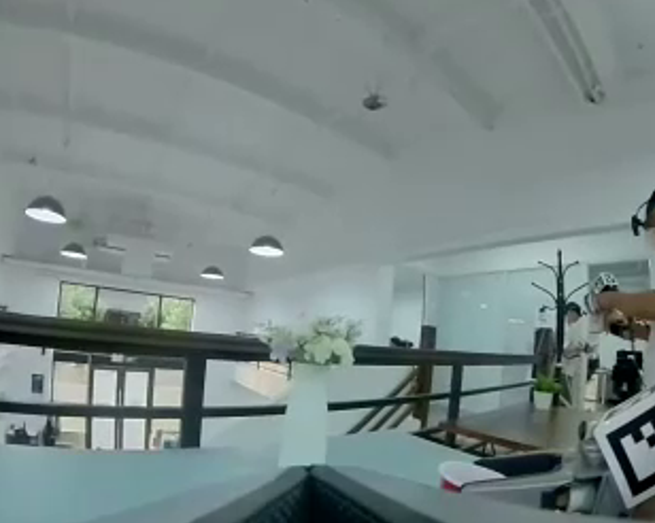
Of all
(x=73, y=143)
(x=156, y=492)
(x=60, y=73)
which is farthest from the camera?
(x=73, y=143)

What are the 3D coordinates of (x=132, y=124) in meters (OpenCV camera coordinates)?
(-2.509, -1.892, 3.740)

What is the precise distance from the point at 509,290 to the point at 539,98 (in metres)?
2.70

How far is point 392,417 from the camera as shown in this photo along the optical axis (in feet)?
10.59

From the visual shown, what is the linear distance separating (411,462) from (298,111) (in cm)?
374.3

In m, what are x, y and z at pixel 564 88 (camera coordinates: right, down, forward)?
(2.382, -1.817, 2.746)

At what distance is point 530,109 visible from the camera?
10.213ft

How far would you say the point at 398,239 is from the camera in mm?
4390

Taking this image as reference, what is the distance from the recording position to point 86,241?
5.41 m

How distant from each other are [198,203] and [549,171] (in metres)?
5.12

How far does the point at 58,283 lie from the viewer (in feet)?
17.46

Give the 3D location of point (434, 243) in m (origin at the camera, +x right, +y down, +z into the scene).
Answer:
(1.321, -0.240, 3.920)

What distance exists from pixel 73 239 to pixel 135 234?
1.31m

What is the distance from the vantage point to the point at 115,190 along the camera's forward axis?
4.87m

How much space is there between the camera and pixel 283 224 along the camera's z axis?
6545 mm

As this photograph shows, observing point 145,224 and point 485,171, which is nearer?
point 485,171

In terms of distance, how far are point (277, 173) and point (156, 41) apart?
2613mm

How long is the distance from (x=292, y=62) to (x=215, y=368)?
6.48 metres

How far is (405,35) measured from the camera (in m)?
2.60

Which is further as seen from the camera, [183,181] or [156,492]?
[183,181]

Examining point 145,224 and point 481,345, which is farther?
point 145,224

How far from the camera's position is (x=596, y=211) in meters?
2.51

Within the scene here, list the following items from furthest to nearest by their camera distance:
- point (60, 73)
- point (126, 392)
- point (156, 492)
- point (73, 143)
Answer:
point (126, 392) > point (73, 143) > point (60, 73) > point (156, 492)
